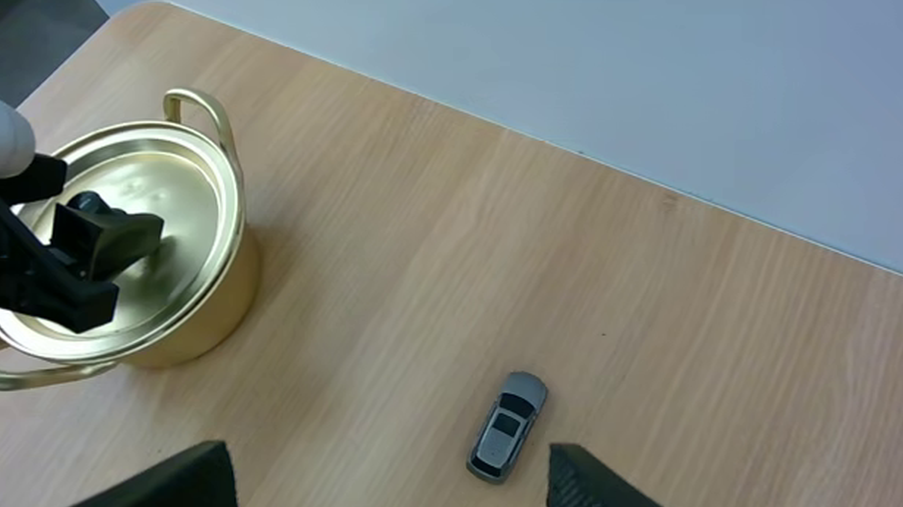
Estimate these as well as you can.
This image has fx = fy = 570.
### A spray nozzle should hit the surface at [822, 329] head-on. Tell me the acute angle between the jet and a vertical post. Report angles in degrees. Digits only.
0

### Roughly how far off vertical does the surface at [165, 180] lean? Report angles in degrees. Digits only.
80

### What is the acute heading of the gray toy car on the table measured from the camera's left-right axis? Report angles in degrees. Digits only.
63

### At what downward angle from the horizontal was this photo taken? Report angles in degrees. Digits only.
59

